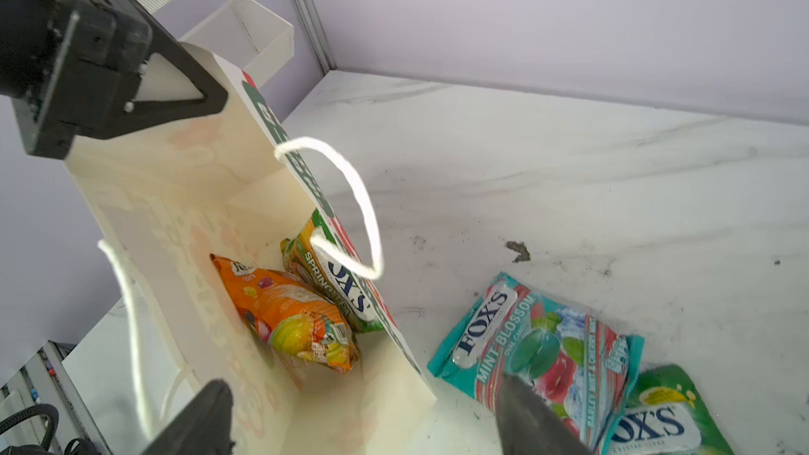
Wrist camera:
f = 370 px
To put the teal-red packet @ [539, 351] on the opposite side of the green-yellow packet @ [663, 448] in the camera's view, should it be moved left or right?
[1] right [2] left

1

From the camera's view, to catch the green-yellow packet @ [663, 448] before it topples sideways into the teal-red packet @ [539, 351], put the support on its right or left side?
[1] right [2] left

2

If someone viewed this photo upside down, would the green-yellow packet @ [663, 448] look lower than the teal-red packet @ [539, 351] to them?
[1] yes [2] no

2

